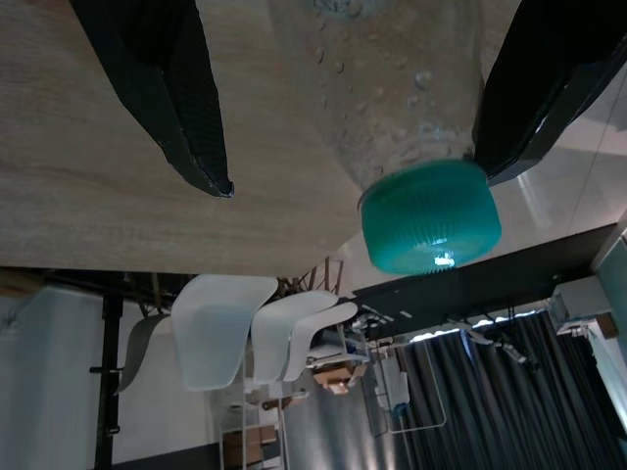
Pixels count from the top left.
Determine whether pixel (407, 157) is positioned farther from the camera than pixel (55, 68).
no
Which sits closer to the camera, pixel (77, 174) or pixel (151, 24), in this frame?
pixel (151, 24)
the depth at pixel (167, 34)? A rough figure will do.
3 inches
